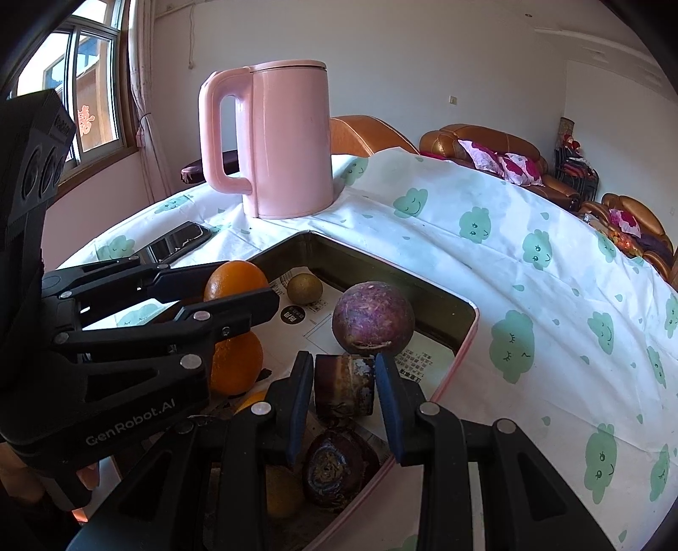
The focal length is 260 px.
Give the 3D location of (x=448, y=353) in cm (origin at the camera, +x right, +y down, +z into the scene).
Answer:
(7.3, 4.2, 16.5)

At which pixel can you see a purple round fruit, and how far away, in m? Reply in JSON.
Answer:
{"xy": [373, 316], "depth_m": 0.138}

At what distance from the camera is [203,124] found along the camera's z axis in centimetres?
21.7

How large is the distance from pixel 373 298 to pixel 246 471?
0.11 metres

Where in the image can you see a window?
(85,106)

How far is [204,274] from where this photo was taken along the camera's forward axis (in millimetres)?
135

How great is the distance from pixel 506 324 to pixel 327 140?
306 mm

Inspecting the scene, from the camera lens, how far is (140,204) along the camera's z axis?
139.5cm

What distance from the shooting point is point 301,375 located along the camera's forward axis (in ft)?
0.32

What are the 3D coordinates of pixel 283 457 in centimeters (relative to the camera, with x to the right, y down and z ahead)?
(-1.7, 4.8, 6.4)

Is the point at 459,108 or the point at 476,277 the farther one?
the point at 459,108

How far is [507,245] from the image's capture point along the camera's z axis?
0.28 metres

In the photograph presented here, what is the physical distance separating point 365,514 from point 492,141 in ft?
10.25

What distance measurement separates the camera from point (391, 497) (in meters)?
0.10

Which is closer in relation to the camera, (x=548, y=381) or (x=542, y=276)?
(x=548, y=381)

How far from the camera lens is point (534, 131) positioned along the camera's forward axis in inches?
93.07

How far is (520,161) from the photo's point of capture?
81.80 inches

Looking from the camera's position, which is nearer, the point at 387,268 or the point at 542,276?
the point at 387,268

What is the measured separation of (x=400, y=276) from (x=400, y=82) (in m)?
2.62
